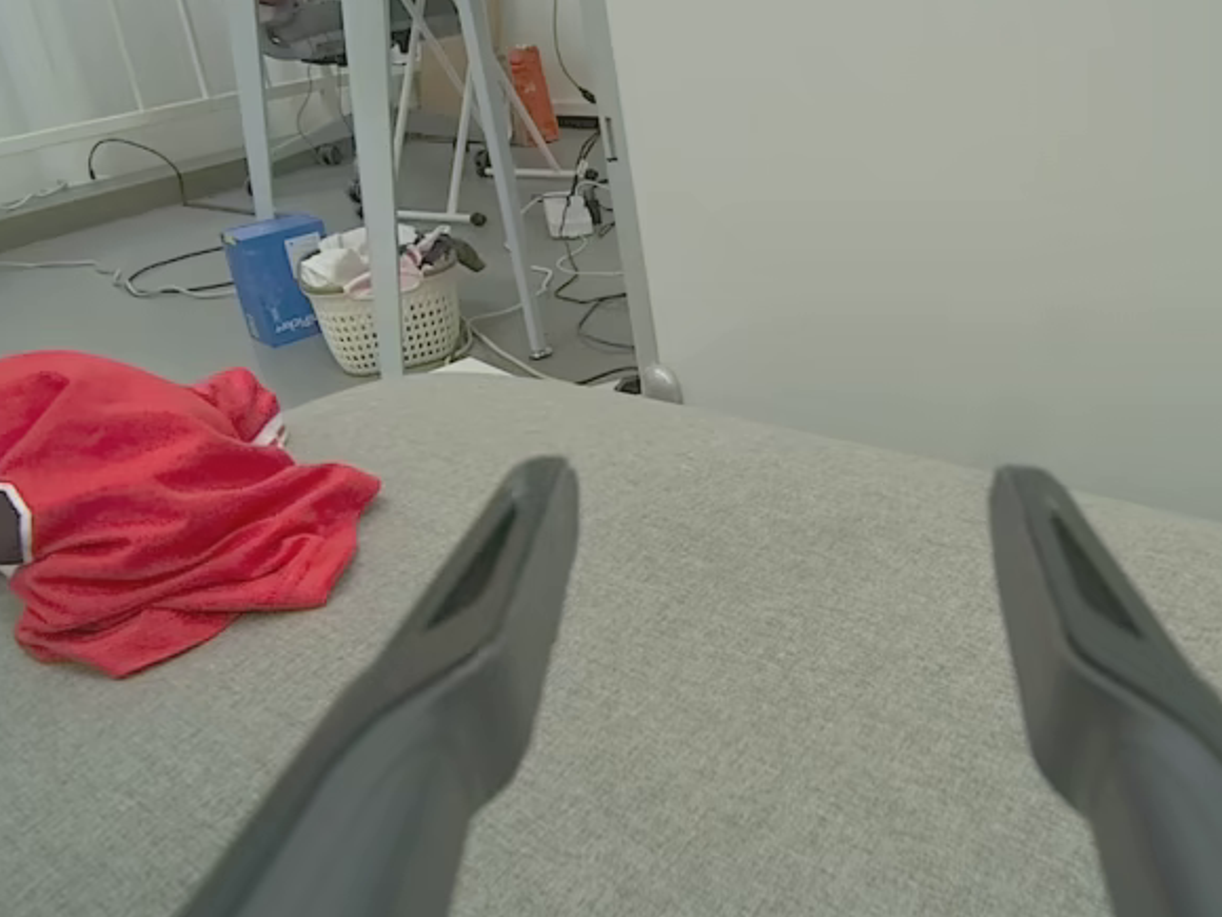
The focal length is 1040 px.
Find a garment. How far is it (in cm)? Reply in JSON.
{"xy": [127, 506], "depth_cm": 36.5}
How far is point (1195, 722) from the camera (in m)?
0.076
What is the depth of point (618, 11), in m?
0.766
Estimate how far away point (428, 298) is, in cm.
160.6
